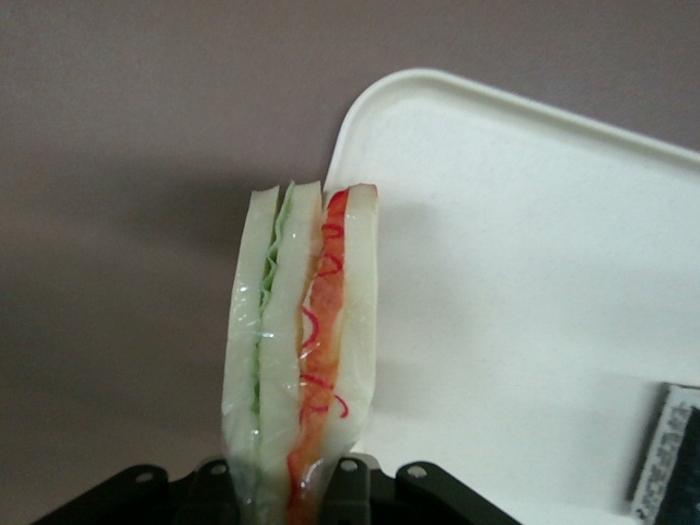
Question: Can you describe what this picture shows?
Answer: A black gripper holds a plastic-wrapped white-bread sandwich with green and reddish-orange fillings beside the edge of a white tray, with a dark item partly visible at the lower right.

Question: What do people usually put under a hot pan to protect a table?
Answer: A trivet or heat-proof mat

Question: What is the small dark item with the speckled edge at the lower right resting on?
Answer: The white tray

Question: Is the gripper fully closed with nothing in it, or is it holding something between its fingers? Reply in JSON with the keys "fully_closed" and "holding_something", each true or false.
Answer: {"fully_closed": false, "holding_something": true}

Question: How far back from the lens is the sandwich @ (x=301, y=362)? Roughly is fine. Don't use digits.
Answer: Twelve centimetres

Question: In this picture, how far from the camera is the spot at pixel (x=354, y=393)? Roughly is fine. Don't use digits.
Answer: Thirteen centimetres

